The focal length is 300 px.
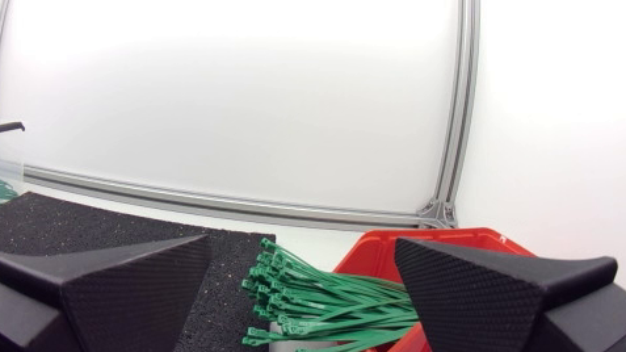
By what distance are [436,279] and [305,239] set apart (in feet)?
1.627

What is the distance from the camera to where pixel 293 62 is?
22.84 inches

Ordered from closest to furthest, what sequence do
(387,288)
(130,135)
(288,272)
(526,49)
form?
(288,272) → (387,288) → (526,49) → (130,135)

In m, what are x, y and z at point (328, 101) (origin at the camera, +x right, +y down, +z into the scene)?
(0.033, -0.154, 0.606)

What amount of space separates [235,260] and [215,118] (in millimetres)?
313

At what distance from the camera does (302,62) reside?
22.90 inches

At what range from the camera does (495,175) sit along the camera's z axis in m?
0.494

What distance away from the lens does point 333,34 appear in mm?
571

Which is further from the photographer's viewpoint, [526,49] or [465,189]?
[465,189]

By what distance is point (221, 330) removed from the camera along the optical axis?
0.907ft

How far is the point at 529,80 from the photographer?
39.7cm

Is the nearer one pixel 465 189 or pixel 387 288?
pixel 387 288

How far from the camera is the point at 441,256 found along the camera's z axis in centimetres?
7.4

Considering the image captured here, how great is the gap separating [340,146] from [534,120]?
39.4cm

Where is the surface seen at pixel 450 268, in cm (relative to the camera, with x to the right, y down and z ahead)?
(3.6, 2.4, 6.9)

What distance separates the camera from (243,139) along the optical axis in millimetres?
611

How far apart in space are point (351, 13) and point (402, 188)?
0.404 m
